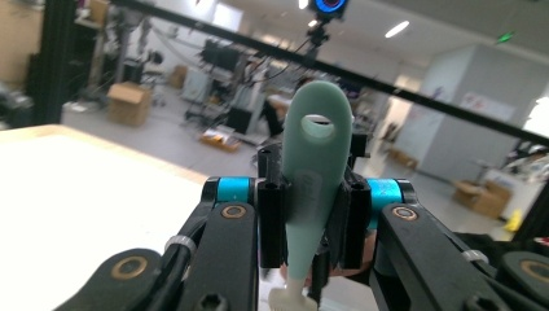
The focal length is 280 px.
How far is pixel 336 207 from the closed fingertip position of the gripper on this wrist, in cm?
2.7

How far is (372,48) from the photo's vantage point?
482.7 cm

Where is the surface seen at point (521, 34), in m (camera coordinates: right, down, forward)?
(3.673, -1.801, 4.163)

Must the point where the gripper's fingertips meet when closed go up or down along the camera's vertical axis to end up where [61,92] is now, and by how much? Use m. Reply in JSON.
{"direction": "up", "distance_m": 0.277}

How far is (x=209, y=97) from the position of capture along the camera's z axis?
3913 mm

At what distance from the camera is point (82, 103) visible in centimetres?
294.4

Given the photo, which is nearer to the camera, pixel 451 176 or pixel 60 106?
pixel 60 106

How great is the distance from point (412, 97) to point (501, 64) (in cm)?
461.9

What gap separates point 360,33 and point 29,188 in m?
5.23

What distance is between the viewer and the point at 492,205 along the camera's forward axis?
3.78 m

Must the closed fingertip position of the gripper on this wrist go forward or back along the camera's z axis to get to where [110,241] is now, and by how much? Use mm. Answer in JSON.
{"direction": "forward", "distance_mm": 221}

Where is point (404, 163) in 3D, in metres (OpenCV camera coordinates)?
(2.252, 0.150, 4.859)

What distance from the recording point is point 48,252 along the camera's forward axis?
291 millimetres

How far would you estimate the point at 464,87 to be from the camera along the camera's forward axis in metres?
4.45

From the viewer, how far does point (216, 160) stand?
262.7cm

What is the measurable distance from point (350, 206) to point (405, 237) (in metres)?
0.02

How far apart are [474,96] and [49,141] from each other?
5418mm

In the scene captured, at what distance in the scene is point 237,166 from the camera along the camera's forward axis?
2.63m

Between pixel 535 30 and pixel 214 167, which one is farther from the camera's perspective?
pixel 535 30

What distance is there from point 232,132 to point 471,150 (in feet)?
12.51

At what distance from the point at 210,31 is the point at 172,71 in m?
3.26

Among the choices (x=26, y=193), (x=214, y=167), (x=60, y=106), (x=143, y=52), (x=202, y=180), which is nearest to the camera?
(x=26, y=193)

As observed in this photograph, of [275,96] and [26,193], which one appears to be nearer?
[26,193]

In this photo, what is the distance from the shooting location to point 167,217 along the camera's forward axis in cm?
42.3

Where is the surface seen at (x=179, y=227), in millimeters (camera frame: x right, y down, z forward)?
(-138, 104, 406)

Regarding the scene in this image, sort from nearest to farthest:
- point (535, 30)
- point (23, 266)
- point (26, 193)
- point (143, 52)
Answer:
point (23, 266) → point (26, 193) → point (143, 52) → point (535, 30)

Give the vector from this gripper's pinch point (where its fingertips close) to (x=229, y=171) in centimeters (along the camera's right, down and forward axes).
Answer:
(-39.9, 13.5, 233.3)
